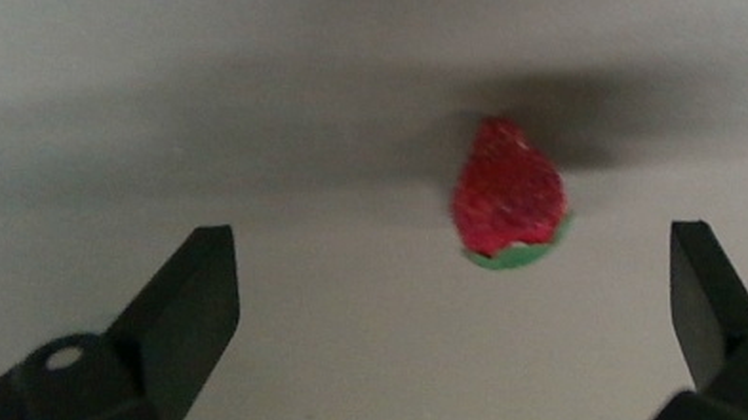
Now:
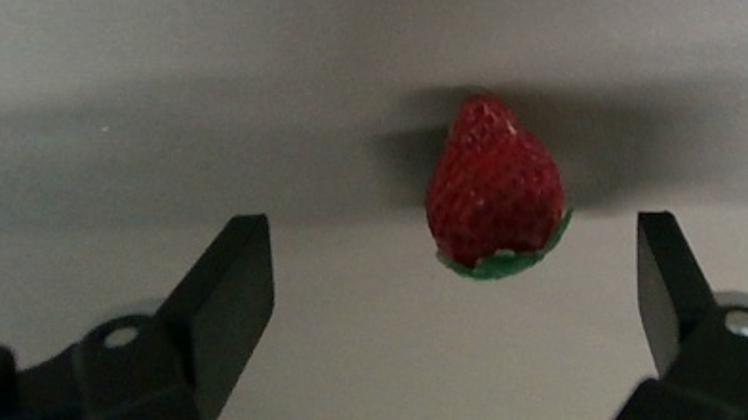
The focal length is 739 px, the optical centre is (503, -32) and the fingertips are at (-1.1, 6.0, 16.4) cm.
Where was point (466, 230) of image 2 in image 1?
[484, 227]
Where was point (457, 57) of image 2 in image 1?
[468, 47]
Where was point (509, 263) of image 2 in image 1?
[522, 253]
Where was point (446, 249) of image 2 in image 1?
[467, 243]
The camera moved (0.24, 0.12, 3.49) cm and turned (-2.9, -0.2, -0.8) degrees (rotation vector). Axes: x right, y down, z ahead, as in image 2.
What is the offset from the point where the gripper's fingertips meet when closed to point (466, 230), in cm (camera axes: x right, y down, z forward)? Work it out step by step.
In image 1: (484, 227)
Lens distortion: small
Without the rotation = (484, 227) rotated by (2.9, 0.2, 0.8) degrees = (484, 185)
Shift in y = 185 − 230 = -45 px
Pixels from centre = 185 − (-32) = 217 px
Depth = (focal length × move down − pixels from centre × move ahead) / shift = (739 × 0.12 − 217 × 3.49) / (-45) = (88.68 − 757.33) / (-45) = -668.65 / (-45) = 14.9 cm
Right of the camera = (x − centre x) × depth / focal length = (466 − 503) × 14.9 / 739 = -0.7 cm
Down from the camera = (y − centre y) × depth / focal length = (230 − (-32)) × 14.9 / 739 = 5.3 cm
From the fingertips = (right, down, depth) − fingertips = (-0.7, 5.3, 14.9) − (-1.1, 6.0, 16.4) = (0.4, -0.7, -1.5) cm
Would the fingertips close on that exact spot? yes
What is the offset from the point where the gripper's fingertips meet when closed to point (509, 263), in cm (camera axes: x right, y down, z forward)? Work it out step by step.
In image 1: (522, 253)
Lens distortion: small
Without the rotation = (522, 253) rotated by (2.9, 0.2, 0.8) degrees = (521, 211)
Shift in y = 211 − 263 = -52 px
Pixels from centre = 211 − (-32) = 243 px
Depth = (focal length × move down − pixels from centre × move ahead) / shift = (739 × 0.12 − 243 × 3.49) / (-52) = (88.68 − 848.07) / (-52) = -759.39 / (-52) = 14.6 cm
Right of the camera = (x − centre x) × depth / focal length = (509 − 503) × 14.6 / 739 = 0.1 cm
Down from the camera = (y − centre y) × depth / focal length = (263 − (-32)) × 14.6 / 739 = 5.8 cm
From the fingertips = (right, down, depth) − fingertips = (0.1, 5.8, 14.6) − (-1.1, 6.0, 16.4) = (1.2, -0.2, -1.8) cm
Would the fingertips close on that exact spot? yes
